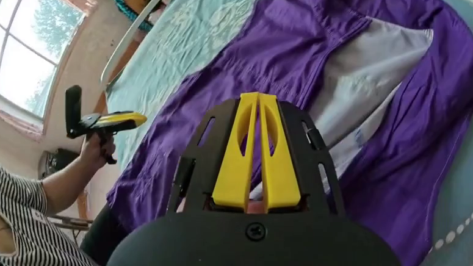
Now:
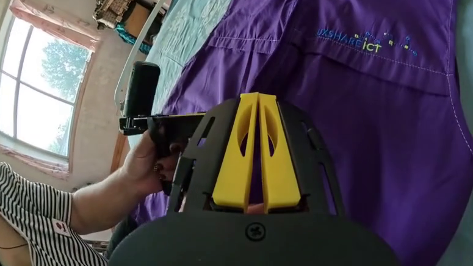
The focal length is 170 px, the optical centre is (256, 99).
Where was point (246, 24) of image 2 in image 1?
[262, 58]
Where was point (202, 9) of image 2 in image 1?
[211, 14]
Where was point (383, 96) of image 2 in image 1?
[373, 182]
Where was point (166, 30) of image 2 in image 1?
[168, 20]
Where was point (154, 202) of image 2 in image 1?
[138, 207]
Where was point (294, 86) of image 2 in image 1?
hidden
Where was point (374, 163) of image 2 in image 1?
hidden
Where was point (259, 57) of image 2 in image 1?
hidden
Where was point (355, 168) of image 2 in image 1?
hidden
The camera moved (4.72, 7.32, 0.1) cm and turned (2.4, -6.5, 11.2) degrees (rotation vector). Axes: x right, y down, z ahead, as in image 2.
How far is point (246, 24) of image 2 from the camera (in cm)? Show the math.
Match in image 1: (262, 58)
Lens distortion: too large to triangulate
Depth ≈ 28.5 cm
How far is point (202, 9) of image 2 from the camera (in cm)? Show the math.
Match in image 1: (211, 14)
Lens distortion: too large to triangulate
Depth ≈ 46.1 cm
